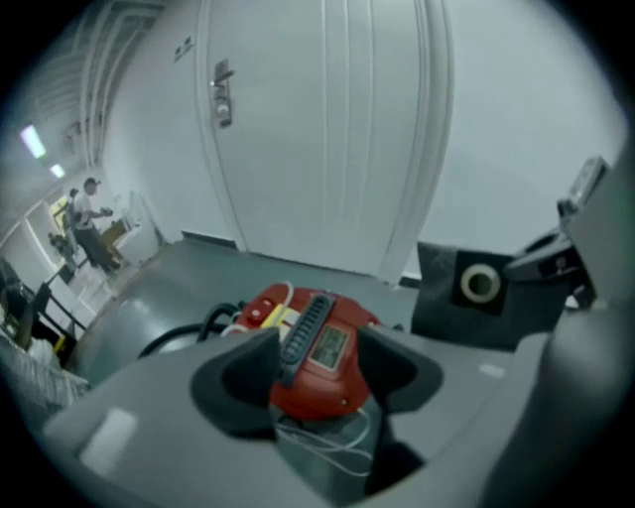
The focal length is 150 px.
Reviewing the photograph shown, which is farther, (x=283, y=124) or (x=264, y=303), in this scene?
(x=283, y=124)

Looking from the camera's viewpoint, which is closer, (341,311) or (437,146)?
(341,311)

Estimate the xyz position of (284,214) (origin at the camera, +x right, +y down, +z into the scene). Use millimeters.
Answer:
(-170, -199, 732)

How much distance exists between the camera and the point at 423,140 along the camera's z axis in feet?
1.200

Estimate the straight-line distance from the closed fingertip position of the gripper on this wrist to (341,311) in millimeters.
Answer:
134

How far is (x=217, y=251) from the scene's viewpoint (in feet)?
3.466

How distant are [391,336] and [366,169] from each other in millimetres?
575

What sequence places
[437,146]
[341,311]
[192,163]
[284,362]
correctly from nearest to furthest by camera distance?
[284,362] → [341,311] → [437,146] → [192,163]

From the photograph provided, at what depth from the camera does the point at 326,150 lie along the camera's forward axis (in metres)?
0.492

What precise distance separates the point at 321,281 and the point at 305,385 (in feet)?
2.209

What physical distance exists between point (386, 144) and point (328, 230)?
43.8 cm

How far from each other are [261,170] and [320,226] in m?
0.388

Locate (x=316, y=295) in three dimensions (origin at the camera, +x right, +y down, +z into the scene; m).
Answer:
(-0.003, 0.062, 0.219)

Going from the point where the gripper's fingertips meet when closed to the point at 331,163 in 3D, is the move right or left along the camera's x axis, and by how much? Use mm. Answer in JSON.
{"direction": "right", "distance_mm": 46}

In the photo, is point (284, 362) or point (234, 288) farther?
point (234, 288)

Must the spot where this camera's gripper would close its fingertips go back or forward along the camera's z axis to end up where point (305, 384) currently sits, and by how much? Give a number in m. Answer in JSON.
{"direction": "forward", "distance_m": 0.040}

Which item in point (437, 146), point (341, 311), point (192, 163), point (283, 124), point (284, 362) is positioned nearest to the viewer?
point (284, 362)

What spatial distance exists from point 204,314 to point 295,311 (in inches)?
29.72

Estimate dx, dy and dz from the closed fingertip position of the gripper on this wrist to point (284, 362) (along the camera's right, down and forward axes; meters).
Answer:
(-0.046, 0.071, 0.037)

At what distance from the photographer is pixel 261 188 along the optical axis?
667mm

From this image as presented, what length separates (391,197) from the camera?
0.535 m

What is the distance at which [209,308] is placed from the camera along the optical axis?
2.281 feet

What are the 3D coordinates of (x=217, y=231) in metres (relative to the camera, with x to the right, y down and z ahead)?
(-0.768, -0.172, 1.016)

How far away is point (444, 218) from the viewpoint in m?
0.498

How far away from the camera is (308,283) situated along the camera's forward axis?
2.670 ft

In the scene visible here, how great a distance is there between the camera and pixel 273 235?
33.19 inches

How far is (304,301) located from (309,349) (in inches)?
3.81
